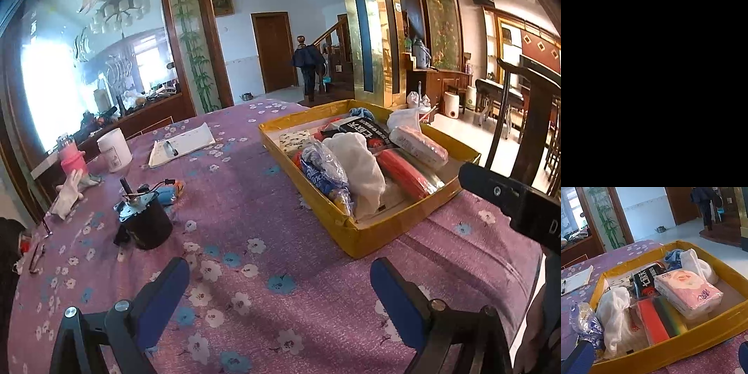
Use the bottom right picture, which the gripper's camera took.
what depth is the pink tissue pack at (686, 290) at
20.8 cm

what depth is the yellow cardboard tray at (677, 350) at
17.0 cm

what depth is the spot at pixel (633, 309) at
23.8 cm

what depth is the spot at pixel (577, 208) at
131.3 cm

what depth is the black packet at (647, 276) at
29.1 cm

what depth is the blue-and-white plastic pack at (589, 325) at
21.8 cm

